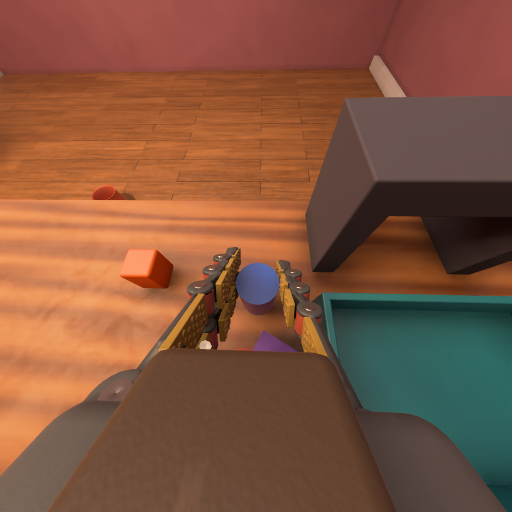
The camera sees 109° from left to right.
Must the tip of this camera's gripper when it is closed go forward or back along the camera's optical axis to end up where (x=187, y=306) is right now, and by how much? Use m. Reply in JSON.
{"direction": "back", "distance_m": 0.083}

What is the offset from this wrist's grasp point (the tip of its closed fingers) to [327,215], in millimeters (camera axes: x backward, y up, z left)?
(-23, 62, -74)

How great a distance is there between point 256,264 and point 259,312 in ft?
0.179

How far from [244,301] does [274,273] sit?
3.6 centimetres

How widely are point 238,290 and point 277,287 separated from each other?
3.4cm

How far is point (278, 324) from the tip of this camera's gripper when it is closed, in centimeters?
8.7

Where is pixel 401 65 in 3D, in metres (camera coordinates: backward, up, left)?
(-1.886, 1.986, -1.517)

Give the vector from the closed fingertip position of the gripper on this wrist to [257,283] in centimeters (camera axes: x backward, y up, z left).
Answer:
(1.0, -0.5, 0.0)

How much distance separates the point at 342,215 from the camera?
0.510 feet

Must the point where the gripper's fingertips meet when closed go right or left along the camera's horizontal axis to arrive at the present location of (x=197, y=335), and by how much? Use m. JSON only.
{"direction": "left", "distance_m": 0.030}

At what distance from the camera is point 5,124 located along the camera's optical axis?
1.949m

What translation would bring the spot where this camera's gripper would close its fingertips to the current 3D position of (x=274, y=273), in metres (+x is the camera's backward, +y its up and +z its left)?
(0.006, 0.003, -0.015)

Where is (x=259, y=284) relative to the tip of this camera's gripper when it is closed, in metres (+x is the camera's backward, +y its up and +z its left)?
(0.010, -0.006, -0.001)

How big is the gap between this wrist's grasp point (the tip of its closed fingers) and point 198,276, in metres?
0.116

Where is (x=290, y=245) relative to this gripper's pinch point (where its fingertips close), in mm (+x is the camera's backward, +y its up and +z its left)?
(-101, 35, -49)

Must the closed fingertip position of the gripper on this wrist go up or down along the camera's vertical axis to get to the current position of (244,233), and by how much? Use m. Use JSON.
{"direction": "up", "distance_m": 0.054}

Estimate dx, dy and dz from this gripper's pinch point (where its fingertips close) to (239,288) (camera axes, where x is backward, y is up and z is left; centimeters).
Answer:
(1.1, -0.9, 1.6)

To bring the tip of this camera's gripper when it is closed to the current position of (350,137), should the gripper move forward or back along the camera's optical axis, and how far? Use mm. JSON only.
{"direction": "back", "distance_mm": 25}

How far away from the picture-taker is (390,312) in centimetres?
21.3

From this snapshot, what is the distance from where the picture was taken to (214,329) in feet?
0.364
